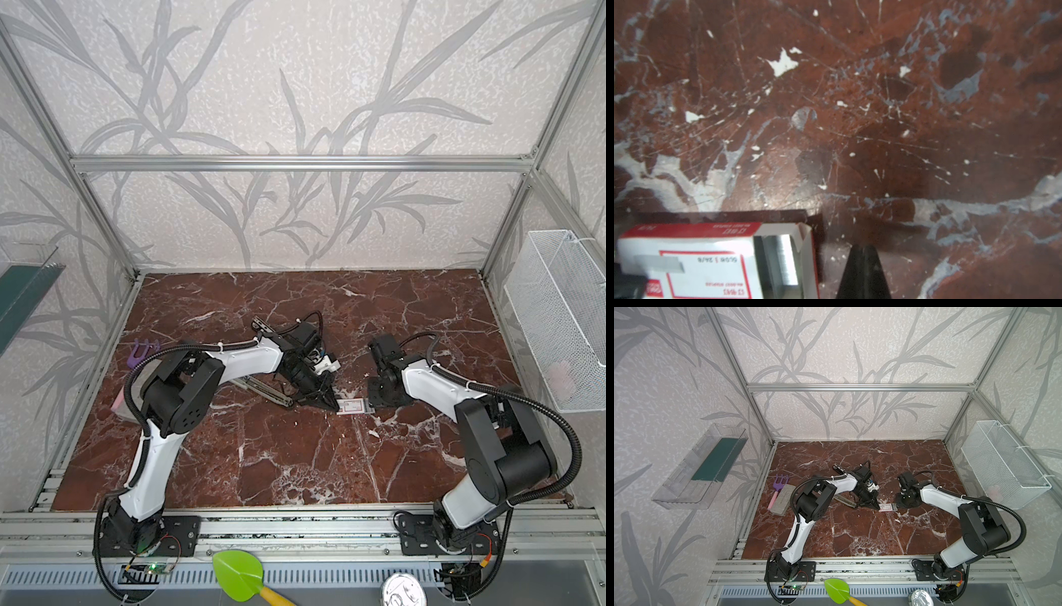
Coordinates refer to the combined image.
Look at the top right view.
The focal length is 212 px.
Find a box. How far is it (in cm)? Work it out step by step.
Pixel: (707, 266)
Edge pixels: (621, 270), (816, 268)
Apparent size = √((816 - 621)² + (270 - 268)²) = 195 px
Physical size ≈ 9.8 cm
Depth = focal length · physical size / apparent size = 212 · 9.8 / 195 = 10.7 cm
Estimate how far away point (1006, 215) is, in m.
0.099
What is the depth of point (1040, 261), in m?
0.102
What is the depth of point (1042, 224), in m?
0.099
